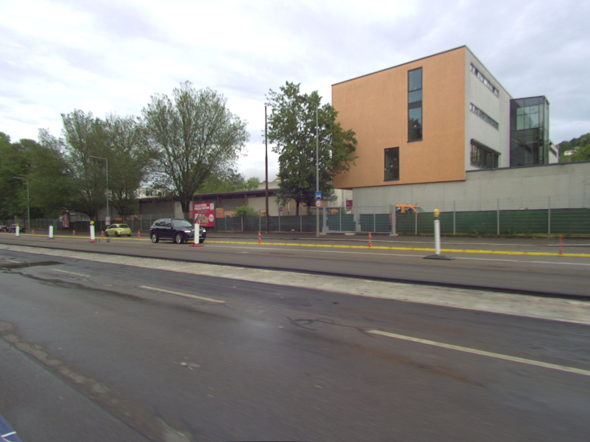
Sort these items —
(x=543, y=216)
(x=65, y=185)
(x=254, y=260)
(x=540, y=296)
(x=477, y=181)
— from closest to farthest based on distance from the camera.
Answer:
(x=540, y=296)
(x=254, y=260)
(x=543, y=216)
(x=477, y=181)
(x=65, y=185)

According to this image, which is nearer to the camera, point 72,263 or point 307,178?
point 72,263

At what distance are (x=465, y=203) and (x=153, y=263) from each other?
954 inches

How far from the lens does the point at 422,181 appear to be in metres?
31.4

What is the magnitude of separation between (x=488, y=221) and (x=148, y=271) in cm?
2062

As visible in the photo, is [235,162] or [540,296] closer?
[540,296]

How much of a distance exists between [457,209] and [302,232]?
12486 millimetres

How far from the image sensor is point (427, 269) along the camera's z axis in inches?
396

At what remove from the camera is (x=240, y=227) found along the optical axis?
37335 millimetres

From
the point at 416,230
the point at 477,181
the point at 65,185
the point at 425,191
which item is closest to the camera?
the point at 416,230

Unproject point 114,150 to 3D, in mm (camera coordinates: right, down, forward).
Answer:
(-30264, -11564, 59880)

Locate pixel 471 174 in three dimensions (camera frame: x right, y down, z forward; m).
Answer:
(13.49, -3.43, 29.16)

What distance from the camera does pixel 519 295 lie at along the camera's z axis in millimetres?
7250

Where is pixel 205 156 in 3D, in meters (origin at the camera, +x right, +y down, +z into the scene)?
(-9.85, -6.90, 39.68)

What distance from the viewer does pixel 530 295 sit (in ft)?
22.9

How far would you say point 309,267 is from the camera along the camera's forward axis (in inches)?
435

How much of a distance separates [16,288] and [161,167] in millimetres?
33345

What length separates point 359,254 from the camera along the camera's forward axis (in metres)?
15.1

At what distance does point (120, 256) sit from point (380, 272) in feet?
42.5

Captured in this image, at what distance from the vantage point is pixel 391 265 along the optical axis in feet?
35.3

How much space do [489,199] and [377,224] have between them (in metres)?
8.47

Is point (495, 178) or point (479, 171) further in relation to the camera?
point (479, 171)

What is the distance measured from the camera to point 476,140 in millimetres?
31789
